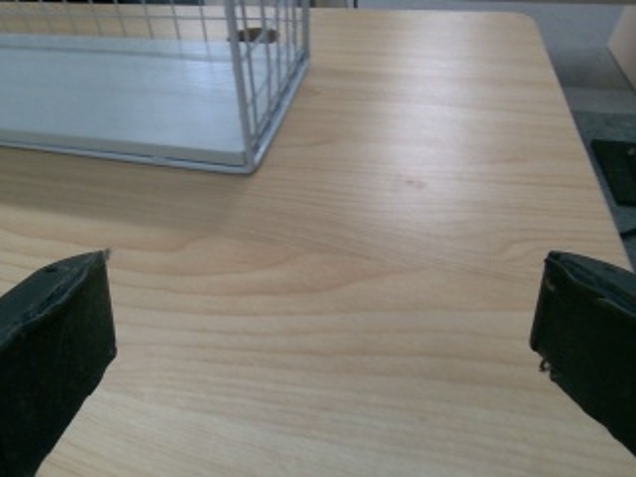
For the log: distance between the point at (x=229, y=311) and the point at (x=247, y=352)?
1. 22 millimetres
2. 11 millimetres
3. 44 millimetres
Answer:
1. 22 millimetres
For the log: distance between the point at (x=380, y=173) and the point at (x=187, y=317)?
1. 1346 millimetres
2. 627 millimetres
3. 136 millimetres
4. 292 millimetres
Answer:
3. 136 millimetres
For the log: distance between the point at (x=434, y=412) and the point at (x=84, y=426)?
1. 223 millimetres
2. 127 millimetres
Answer:
2. 127 millimetres
